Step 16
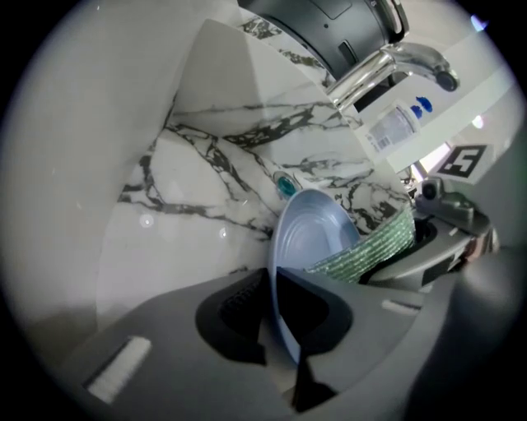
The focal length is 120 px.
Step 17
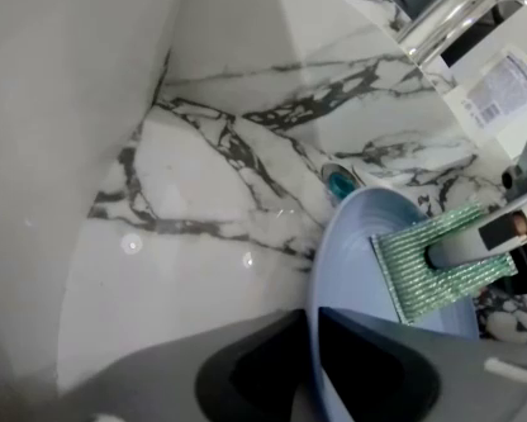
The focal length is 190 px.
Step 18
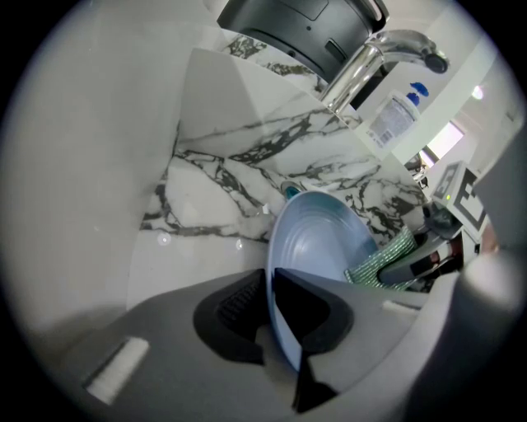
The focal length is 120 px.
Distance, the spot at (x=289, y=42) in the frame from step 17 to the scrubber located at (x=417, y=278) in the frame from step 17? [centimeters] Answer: around 22.3cm
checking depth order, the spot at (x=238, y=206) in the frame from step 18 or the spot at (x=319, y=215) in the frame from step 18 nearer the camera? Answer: the spot at (x=238, y=206) in the frame from step 18
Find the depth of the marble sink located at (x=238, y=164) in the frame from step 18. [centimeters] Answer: around 18.4cm
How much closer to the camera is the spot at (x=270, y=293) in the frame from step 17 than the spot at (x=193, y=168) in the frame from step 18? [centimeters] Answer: 3.3cm
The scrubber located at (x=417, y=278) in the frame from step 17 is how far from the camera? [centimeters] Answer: around 12.7cm
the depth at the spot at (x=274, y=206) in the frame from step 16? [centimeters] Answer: around 16.2cm
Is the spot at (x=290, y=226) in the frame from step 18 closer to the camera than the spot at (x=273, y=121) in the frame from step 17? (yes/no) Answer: yes
